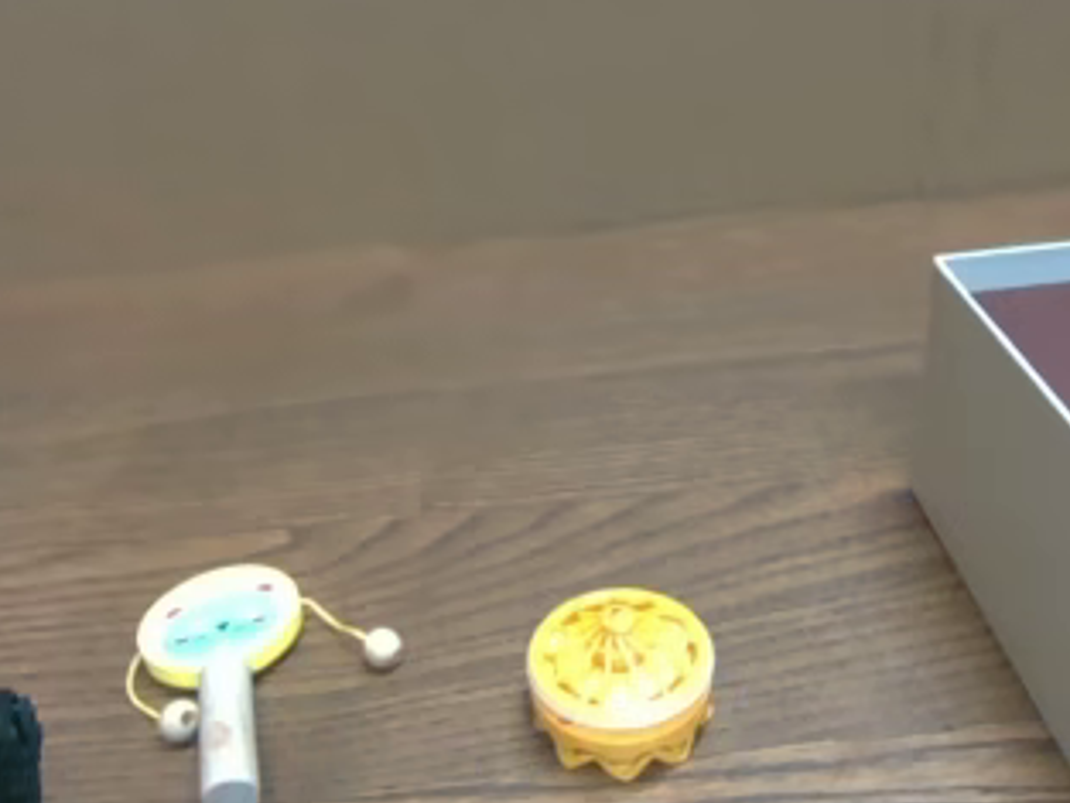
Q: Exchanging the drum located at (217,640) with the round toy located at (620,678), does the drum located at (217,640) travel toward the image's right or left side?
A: right
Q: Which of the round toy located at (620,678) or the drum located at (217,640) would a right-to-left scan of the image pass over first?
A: the round toy
